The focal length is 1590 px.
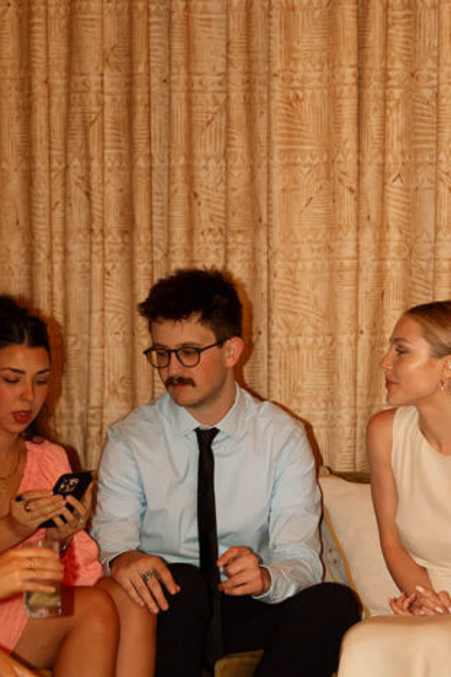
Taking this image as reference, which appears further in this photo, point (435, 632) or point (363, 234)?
point (363, 234)

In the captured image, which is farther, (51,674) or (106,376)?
(106,376)

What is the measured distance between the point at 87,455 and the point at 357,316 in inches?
34.0

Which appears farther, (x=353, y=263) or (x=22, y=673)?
(x=353, y=263)

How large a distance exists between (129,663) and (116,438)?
656mm

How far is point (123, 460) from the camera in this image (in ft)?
12.6

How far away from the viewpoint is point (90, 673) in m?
3.29

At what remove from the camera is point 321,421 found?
4362mm

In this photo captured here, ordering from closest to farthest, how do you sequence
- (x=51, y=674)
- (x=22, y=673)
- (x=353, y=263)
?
(x=22, y=673), (x=51, y=674), (x=353, y=263)

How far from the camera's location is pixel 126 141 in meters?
4.51

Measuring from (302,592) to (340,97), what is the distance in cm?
142

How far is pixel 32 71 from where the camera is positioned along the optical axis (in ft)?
14.8

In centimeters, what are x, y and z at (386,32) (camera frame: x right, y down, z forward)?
(44, -83, 428)

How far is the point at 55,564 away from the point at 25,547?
66 millimetres

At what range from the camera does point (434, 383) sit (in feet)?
11.8

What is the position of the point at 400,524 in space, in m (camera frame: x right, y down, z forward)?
(0.40, 0.43, 3.69)

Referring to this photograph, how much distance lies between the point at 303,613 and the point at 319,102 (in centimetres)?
151

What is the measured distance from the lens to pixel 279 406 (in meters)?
4.20

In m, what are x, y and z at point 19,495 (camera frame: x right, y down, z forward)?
(-0.43, 0.33, 3.36)

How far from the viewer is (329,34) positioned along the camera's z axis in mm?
4330

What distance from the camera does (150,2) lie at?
4477 millimetres

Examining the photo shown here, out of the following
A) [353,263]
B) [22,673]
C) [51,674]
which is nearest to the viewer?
[22,673]

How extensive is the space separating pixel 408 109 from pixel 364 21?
0.28 m
